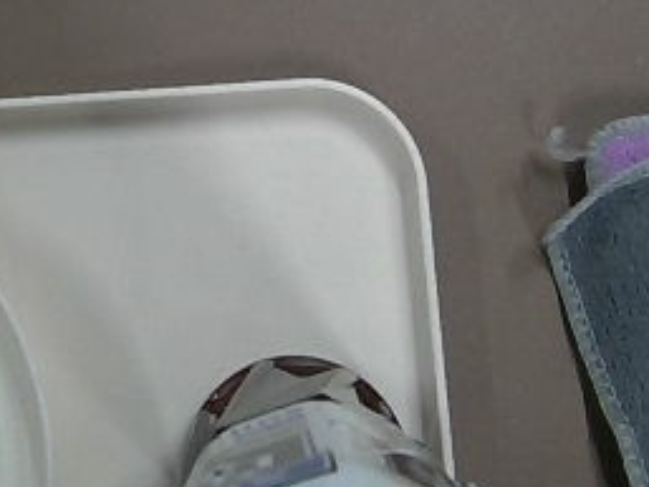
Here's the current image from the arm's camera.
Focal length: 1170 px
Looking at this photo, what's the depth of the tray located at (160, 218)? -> About 351 millimeters.
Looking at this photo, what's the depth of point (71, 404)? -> About 348 millimeters.
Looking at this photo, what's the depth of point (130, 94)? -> About 344 millimeters.
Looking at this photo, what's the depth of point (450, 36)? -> About 363 millimeters.
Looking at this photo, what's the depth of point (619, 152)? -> About 355 millimeters.
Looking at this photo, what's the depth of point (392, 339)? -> About 359 millimeters.
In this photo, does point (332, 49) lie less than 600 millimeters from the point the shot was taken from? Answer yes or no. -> Yes.
